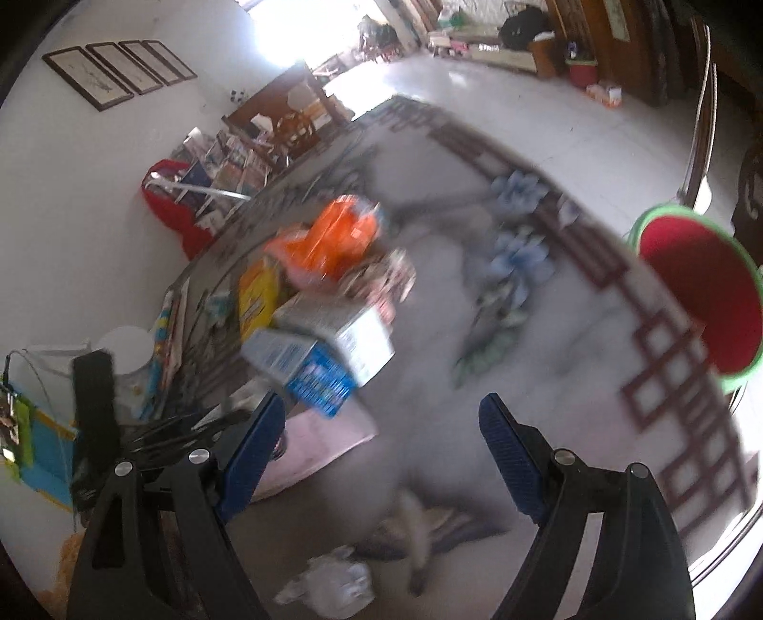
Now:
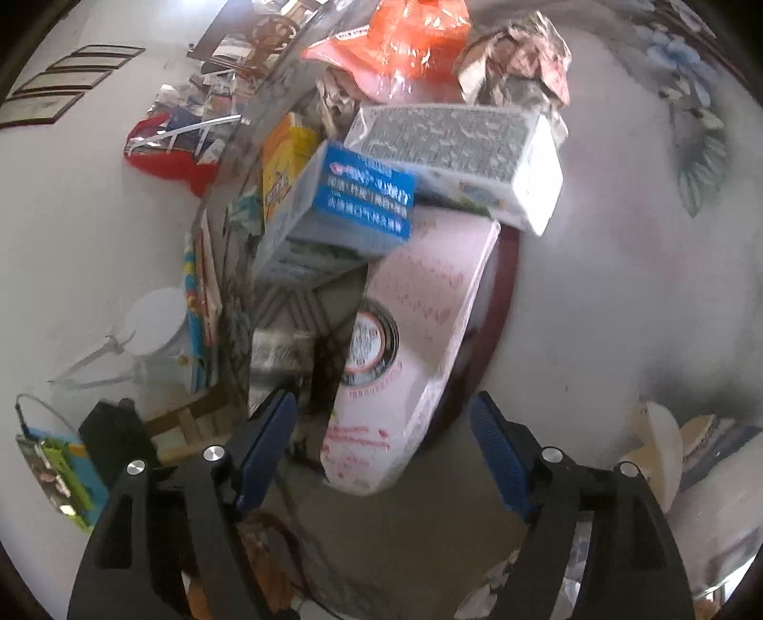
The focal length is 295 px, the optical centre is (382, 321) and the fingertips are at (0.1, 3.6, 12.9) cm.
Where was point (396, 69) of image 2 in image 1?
[315, 267]
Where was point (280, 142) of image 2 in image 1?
[255, 276]
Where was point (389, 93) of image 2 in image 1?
[308, 281]
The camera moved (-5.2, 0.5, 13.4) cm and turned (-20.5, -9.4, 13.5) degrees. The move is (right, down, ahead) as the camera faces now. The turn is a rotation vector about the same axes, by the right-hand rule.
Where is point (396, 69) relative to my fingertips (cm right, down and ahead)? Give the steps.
In image 1: (315, 267)
Lens distortion: too large to triangulate
Depth by eye ≈ 12.6 cm
Right of the camera ≈ 0.9 cm
Down from the camera ≈ -15.0 cm
From the fingertips = (right, down, depth) − fingertips = (0.9, -15.0, 12.6) − (0.1, 3.6, 12.9) = (0.8, -18.6, -0.3) cm
Between the fingers? no
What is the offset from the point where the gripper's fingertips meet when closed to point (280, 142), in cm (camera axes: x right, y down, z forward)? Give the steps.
In image 1: (255, 276)
Lens distortion: too large to triangulate
Depth by eye ≈ 23.1 cm
Right of the camera ≈ -9.7 cm
Down from the camera ≈ -17.1 cm
From the fingertips = (right, down, depth) − fingertips = (-9.7, -17.1, 23.1) − (0.1, 3.6, 12.9) = (-9.8, -20.7, 10.2) cm
Between the fingers? no
